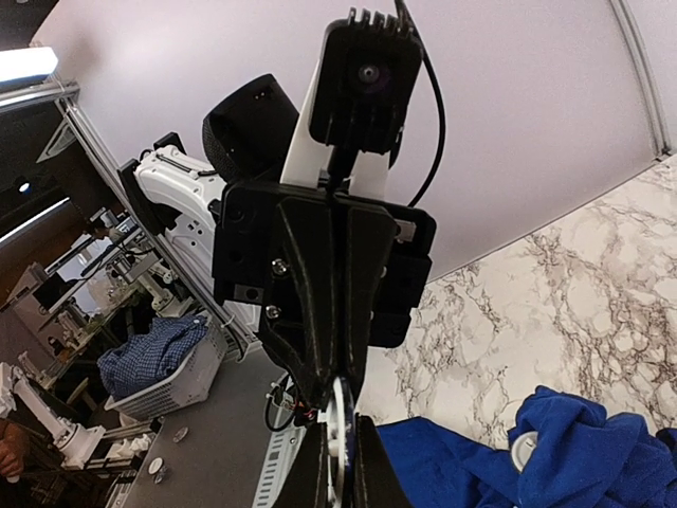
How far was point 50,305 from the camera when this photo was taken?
266.9 cm

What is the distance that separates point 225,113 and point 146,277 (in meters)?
1.269

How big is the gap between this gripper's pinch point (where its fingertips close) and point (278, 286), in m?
0.069

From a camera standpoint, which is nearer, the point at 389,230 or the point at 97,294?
the point at 389,230

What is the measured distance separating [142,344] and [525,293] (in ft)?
2.424

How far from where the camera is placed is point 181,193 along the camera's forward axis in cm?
35.1

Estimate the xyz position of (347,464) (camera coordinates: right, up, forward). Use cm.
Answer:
(0.4, -5.0, 7.6)

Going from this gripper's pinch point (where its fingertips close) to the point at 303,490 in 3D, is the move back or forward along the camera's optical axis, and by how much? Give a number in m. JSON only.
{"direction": "back", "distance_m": 0.033}

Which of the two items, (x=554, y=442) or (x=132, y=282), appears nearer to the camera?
(x=554, y=442)

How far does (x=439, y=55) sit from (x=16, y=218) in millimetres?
4956

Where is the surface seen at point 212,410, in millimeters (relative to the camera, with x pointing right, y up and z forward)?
(-242, -325, 676)

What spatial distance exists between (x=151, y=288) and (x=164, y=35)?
0.986 m

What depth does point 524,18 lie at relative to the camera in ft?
1.549

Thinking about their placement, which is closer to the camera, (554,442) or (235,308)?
(554,442)

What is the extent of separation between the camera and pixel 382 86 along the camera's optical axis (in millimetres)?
123

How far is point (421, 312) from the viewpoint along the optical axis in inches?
22.75

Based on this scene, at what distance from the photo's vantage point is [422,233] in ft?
0.569

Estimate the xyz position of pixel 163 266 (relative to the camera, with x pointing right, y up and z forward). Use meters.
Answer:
(-0.625, -0.054, 1.273)

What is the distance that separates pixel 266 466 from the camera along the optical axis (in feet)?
1.529

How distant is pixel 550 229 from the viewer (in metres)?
0.537

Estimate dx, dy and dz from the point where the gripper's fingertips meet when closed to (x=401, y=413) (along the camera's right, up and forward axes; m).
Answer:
(0.090, -0.154, 0.334)

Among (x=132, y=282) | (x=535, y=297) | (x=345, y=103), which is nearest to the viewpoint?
(x=345, y=103)

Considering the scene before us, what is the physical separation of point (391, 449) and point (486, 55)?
0.607 m

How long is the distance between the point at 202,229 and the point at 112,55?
1.521 feet

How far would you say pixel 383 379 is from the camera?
498 mm

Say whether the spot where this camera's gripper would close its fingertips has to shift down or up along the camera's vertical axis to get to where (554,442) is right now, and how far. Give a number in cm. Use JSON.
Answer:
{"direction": "down", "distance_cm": 6.6}

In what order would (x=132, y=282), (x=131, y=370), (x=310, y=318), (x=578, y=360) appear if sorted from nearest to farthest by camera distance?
(x=310, y=318), (x=578, y=360), (x=131, y=370), (x=132, y=282)
